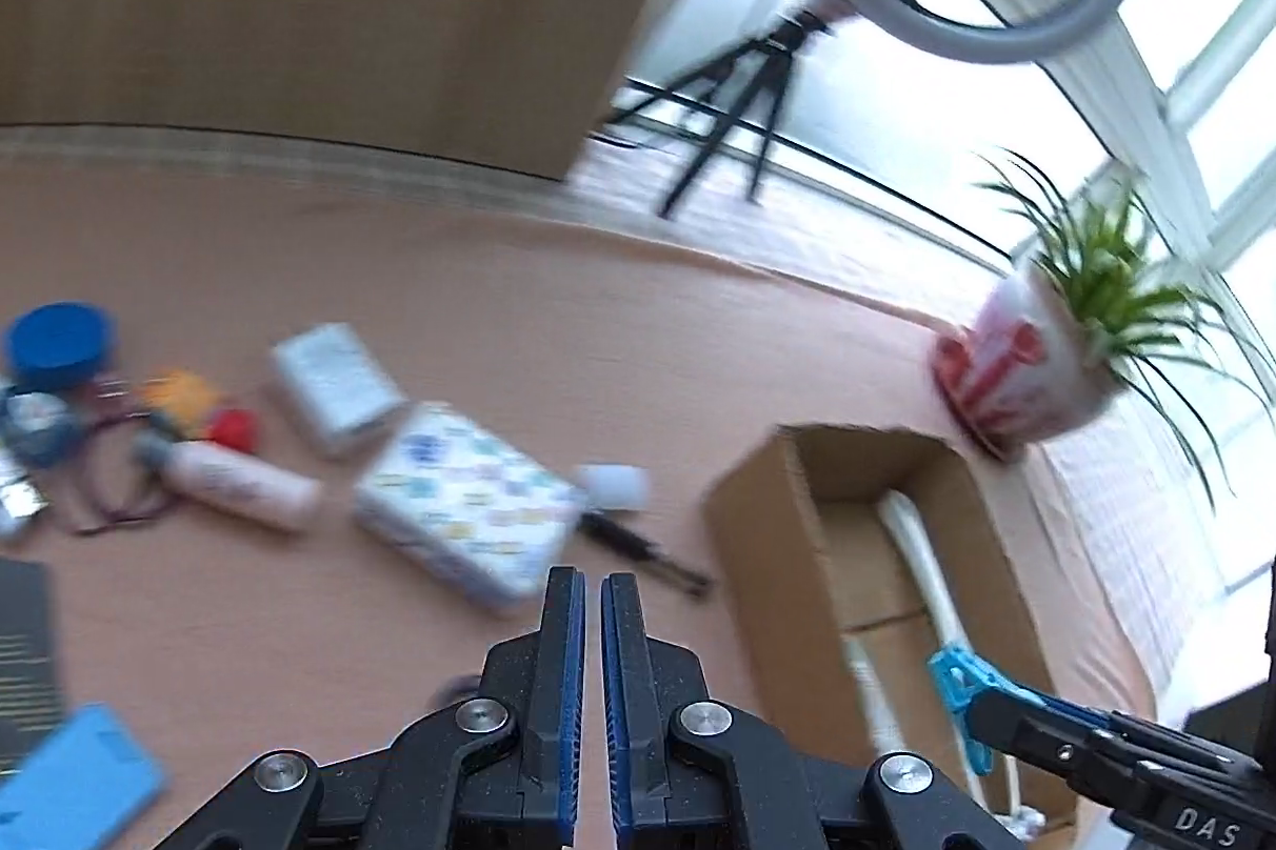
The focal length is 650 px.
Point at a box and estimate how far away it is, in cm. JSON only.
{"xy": [450, 494], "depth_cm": 22.8}
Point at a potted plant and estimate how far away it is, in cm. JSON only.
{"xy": [1093, 319], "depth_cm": 41.0}
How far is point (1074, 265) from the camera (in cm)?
43.4
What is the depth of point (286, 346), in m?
0.237
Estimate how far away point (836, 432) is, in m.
0.294
